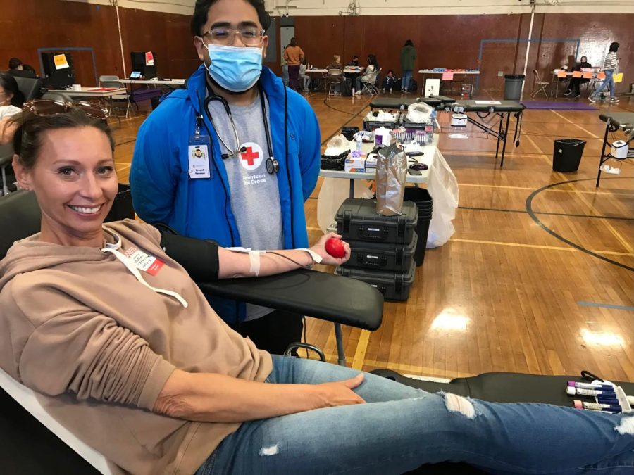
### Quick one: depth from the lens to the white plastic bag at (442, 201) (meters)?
4.00 meters.

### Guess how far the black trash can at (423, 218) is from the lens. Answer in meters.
3.61 meters.

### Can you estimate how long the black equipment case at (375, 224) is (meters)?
0.41 meters.

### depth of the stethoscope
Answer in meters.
2.14 meters.

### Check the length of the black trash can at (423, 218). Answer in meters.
0.43 meters.

